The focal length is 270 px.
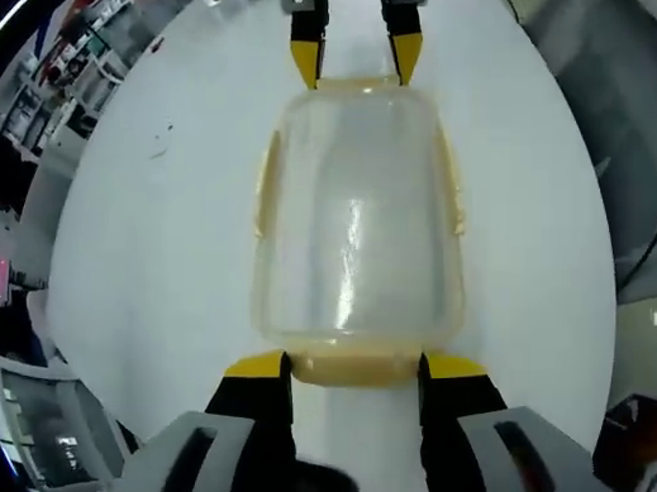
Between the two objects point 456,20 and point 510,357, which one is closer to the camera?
point 510,357

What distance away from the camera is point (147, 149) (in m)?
0.385

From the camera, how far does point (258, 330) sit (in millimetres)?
229

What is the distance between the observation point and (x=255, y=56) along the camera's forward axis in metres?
0.360

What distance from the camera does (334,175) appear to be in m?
0.217

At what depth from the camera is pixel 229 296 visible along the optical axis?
0.255 metres

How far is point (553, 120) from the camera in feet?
0.637

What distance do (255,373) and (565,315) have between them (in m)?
0.238

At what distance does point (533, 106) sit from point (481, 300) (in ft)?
0.747

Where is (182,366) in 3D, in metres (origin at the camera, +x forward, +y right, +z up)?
(0.255, -0.170, -0.140)

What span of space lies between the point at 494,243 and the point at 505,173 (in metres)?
0.070

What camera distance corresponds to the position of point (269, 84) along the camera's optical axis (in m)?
0.323

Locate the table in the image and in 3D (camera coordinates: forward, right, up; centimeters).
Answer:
(171, 240), at (30.1, -20.1, 0.3)

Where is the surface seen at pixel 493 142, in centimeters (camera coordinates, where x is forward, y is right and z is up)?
(21.2, 16.0, 10.1)

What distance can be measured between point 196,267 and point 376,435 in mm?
248

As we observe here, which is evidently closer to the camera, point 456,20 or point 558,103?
point 558,103

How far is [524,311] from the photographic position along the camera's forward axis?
0.172 m

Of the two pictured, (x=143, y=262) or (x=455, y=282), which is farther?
(x=143, y=262)
